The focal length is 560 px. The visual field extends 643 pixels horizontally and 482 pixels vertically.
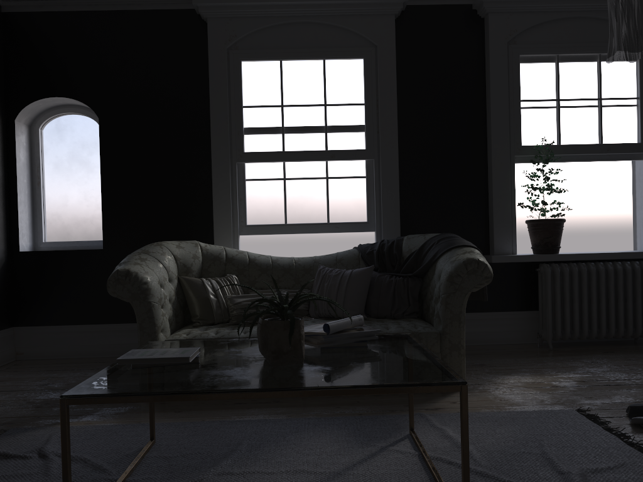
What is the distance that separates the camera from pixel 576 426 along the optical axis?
123 inches

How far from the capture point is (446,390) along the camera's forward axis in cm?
200

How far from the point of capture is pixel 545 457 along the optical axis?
2.69m

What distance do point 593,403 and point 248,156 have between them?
144 inches

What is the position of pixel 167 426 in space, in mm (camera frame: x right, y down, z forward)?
(-919, 1044, 3332)

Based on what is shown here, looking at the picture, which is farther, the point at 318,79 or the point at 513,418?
the point at 318,79

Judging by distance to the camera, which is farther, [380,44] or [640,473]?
[380,44]

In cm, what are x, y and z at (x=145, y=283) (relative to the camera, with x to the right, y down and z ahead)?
(-126, 23, 399)

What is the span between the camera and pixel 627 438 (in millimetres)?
2917

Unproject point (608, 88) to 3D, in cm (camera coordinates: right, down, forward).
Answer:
(289, -165, 561)

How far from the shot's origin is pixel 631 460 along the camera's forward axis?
263 cm

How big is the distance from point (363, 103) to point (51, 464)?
4.15 metres

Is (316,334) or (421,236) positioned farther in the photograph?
(421,236)

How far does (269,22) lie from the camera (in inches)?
215

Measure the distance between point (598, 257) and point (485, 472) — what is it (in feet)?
11.8

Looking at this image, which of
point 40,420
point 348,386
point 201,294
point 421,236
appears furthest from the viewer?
point 421,236

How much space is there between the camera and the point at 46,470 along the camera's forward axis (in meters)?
2.70

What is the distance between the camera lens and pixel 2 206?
17.9ft

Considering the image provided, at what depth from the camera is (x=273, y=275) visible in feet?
16.2

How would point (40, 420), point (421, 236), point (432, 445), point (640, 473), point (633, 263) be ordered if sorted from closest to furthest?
point (640, 473) < point (432, 445) < point (40, 420) < point (421, 236) < point (633, 263)

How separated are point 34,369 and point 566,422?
443 centimetres

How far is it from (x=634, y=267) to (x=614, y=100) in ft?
5.56

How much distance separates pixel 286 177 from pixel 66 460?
13.0ft
